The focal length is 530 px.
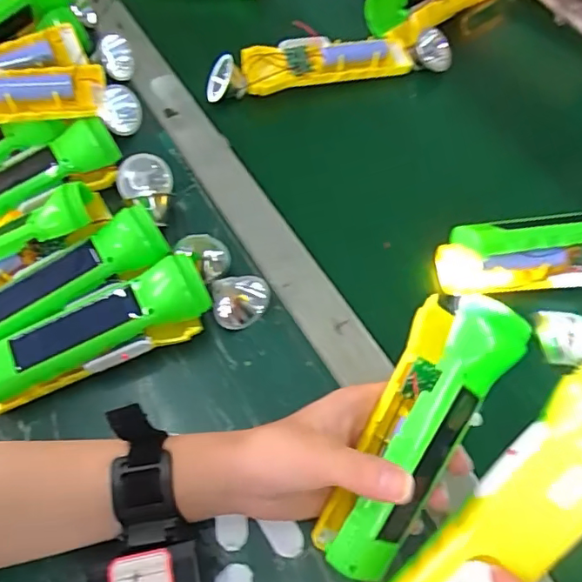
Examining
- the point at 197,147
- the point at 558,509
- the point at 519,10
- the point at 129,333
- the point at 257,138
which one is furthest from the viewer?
the point at 519,10

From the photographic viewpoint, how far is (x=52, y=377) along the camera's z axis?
1.177 ft

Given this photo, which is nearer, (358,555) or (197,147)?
(358,555)

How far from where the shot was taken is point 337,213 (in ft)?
2.243

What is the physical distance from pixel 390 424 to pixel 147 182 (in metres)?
0.278

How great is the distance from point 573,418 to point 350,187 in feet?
1.458

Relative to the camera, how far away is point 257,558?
339mm

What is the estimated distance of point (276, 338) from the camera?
0.403 meters

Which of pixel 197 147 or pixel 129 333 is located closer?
pixel 129 333

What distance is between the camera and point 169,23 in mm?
624

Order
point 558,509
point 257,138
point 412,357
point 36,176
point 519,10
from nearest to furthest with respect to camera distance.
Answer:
point 558,509
point 412,357
point 36,176
point 257,138
point 519,10

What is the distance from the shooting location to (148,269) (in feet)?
1.250

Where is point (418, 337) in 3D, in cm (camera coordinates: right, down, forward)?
(7.7, 2.8, 32.6)

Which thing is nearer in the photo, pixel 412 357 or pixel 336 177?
pixel 412 357

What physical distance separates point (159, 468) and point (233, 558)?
0.087m

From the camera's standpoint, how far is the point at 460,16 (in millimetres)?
578

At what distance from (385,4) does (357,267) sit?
0.326 metres

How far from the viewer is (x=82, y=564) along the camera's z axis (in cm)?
33.7

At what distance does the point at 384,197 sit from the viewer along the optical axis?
667 millimetres

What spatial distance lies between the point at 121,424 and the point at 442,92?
1.519 ft

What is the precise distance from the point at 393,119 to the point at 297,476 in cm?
42.2

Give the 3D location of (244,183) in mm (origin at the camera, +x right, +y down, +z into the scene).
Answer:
(-41, -93, 459)

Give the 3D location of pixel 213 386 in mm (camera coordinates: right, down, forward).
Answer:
(-57, 71, 388)
